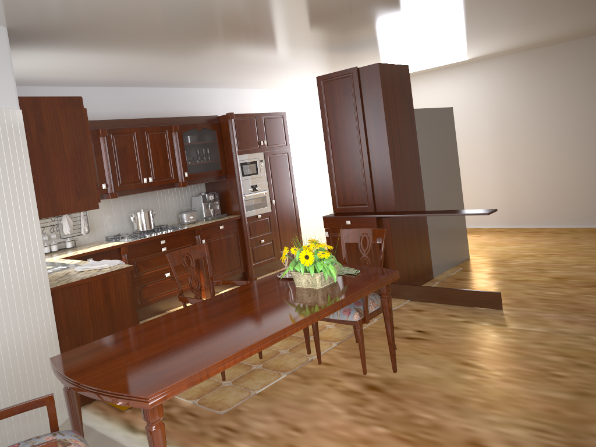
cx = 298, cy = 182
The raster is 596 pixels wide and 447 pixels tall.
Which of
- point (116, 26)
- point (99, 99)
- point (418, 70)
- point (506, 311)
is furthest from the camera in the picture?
point (418, 70)

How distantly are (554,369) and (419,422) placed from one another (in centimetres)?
97

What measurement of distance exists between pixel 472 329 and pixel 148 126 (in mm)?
3723

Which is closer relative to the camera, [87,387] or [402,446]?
[87,387]

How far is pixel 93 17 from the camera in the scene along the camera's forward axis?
10.4ft

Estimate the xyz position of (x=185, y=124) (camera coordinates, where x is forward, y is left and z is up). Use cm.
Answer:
(582, 127, 66)

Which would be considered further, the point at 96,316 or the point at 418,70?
the point at 418,70

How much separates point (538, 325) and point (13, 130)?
3.76 metres

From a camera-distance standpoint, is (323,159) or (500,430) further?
(323,159)

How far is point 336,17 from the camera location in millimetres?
3910

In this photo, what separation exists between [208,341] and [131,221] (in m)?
3.97

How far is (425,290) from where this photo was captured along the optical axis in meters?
4.57

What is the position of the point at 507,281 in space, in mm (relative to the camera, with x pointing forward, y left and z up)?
(4880, -1985, -945)

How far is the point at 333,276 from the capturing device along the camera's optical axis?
258 cm

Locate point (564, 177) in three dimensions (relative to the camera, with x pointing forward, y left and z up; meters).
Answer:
(6.92, -3.58, 0.07)

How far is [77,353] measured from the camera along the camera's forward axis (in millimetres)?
2124

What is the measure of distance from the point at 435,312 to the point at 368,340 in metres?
0.75

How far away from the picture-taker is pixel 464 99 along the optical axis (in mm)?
7684

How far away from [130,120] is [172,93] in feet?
3.47

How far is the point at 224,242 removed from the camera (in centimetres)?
597

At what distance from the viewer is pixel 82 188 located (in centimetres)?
349

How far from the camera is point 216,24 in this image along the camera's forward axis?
3664 mm

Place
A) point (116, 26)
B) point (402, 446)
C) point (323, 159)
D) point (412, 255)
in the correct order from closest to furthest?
point (402, 446) < point (116, 26) < point (412, 255) < point (323, 159)
